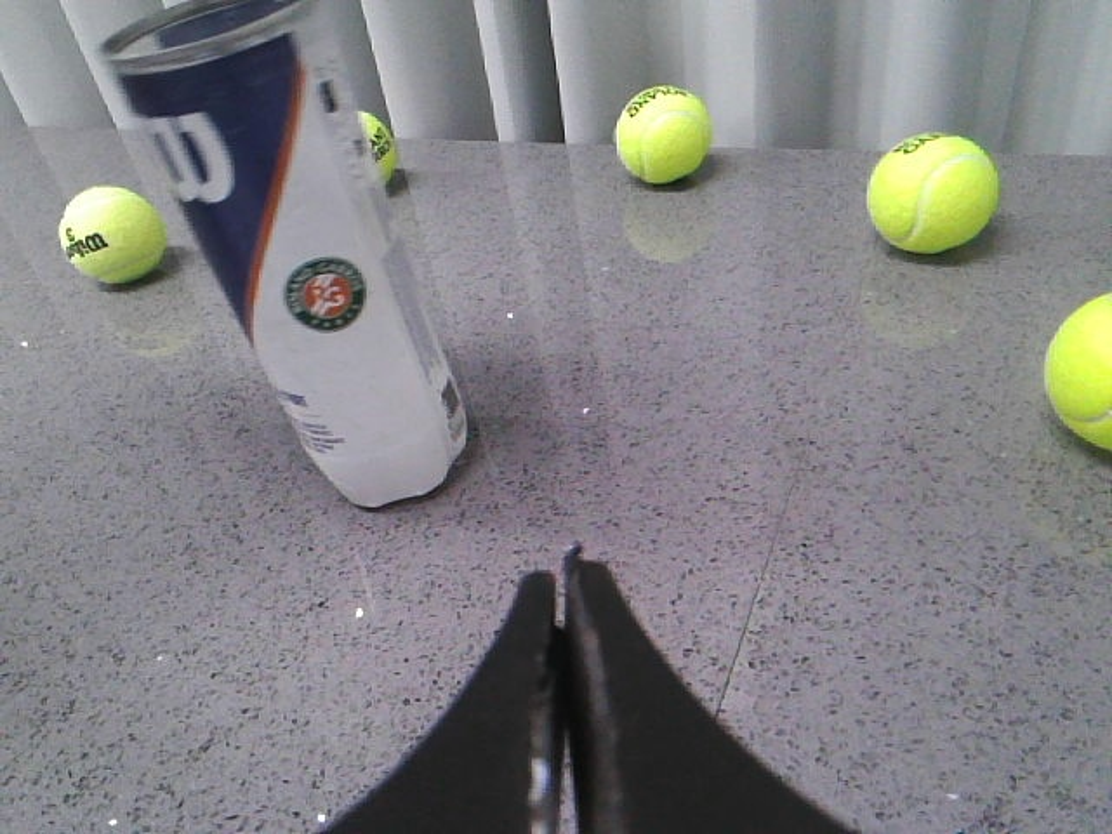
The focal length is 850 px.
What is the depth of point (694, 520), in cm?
35.5
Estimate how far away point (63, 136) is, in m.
0.94
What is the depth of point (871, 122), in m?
0.64
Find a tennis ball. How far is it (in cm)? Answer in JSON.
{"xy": [935, 183], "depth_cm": 45.7}
